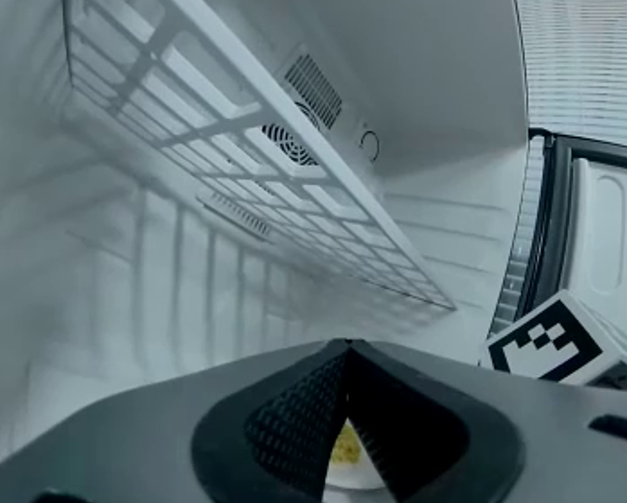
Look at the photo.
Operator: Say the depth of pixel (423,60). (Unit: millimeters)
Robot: 231 mm
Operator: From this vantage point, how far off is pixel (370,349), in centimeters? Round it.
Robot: 10 cm
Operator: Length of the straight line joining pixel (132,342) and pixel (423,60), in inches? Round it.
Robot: 15 in
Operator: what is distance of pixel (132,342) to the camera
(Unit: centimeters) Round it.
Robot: 21 cm
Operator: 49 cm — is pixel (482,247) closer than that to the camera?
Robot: yes
